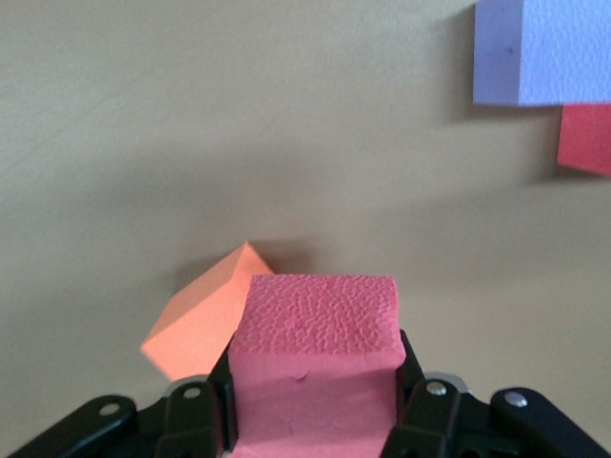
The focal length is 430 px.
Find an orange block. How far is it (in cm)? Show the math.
Pixel: (196, 325)
Edge pixels: (166, 374), (248, 244)
Size in pixels = √((248 - 166)² + (374 - 244)²) = 154 px
True size ≈ 8.4 cm
Distance = focal length · true size / size in pixels = 430 · 8.4 / 154 = 23.5 cm
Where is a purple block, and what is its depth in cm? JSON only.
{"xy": [554, 35], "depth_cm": 20.8}
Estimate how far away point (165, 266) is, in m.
0.272
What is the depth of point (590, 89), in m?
0.215
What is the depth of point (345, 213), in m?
0.276
